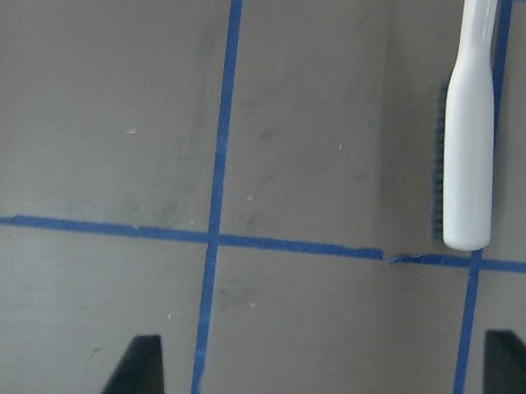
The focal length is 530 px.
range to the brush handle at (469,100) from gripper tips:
305 mm.
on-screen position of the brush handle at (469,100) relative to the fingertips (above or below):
Above.
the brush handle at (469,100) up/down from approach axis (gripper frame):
Up: 73 mm.
